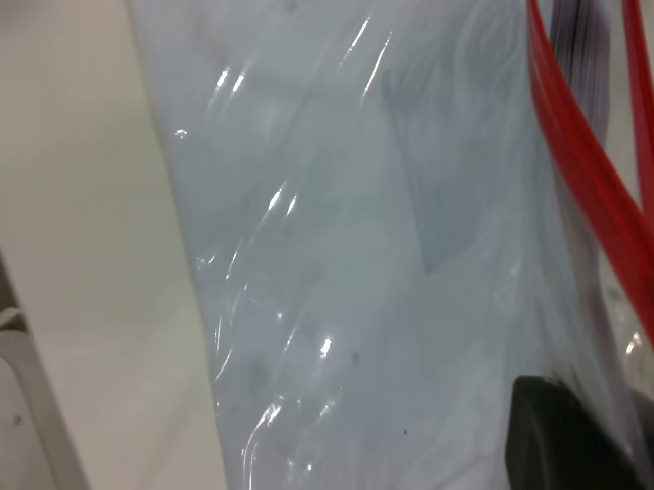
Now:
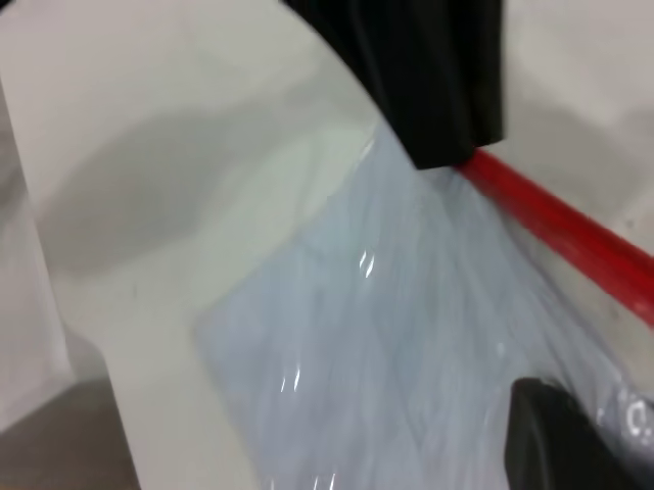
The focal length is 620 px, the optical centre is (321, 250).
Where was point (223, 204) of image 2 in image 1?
out of view
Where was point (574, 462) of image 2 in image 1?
on the gripper
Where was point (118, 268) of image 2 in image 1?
out of view
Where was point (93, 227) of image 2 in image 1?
out of view
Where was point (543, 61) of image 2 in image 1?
out of view
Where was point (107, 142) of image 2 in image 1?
out of view
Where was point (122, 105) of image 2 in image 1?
out of view
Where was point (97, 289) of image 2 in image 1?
out of view
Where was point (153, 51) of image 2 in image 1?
out of view
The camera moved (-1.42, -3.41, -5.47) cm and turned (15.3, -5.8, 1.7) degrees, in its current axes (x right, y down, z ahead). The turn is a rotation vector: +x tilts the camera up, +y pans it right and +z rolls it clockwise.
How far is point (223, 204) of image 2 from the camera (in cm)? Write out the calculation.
Match in image 1: out of view, so can't triangulate
Estimated depth ≈ 44.4 cm
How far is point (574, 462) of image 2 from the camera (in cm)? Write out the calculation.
Match in image 1: it moves with the camera, so can't triangulate
Estimated depth ≈ 9.3 cm
